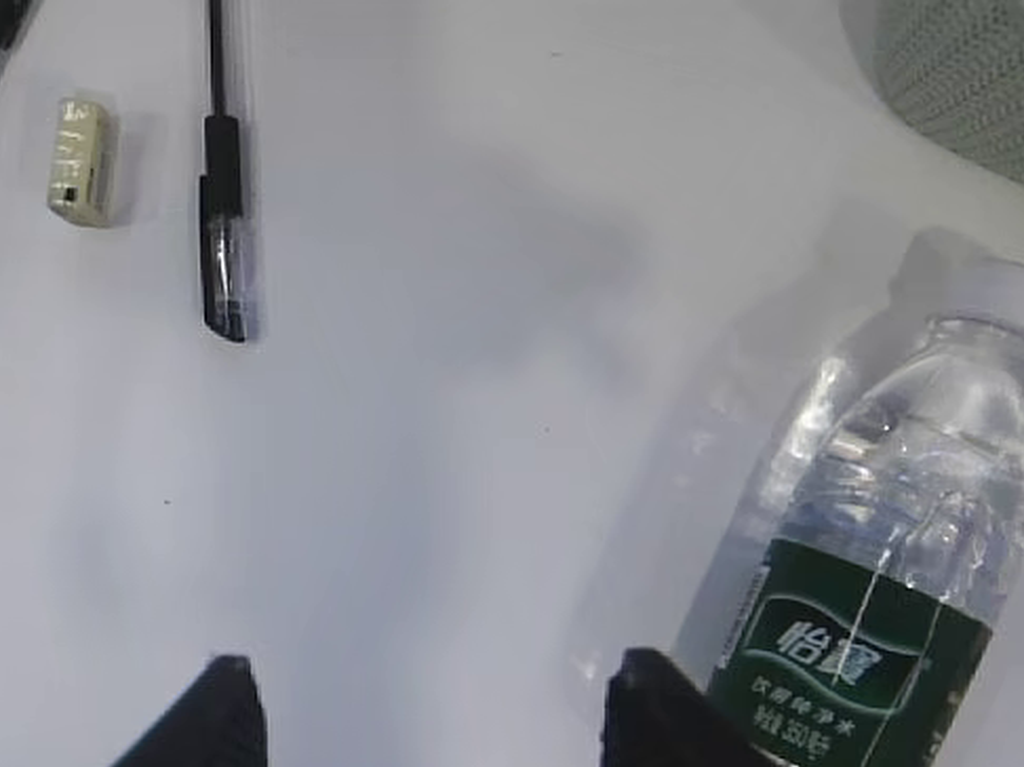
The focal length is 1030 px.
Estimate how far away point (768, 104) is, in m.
0.32
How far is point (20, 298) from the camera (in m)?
0.32
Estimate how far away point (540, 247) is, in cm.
32.1
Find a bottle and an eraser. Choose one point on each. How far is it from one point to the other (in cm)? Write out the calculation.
Bottle: pixel (877, 612), depth ≈ 26.2 cm
Eraser: pixel (83, 159), depth ≈ 29.8 cm
Offset in the image plane ≈ 24.7 cm
Depth offset = 29.8 − 26.2 = 3.6 cm
Straight-line distance = √(offset in the image plane² + depth offset²) = √(24.7² + 3.6²) = 25.0 cm
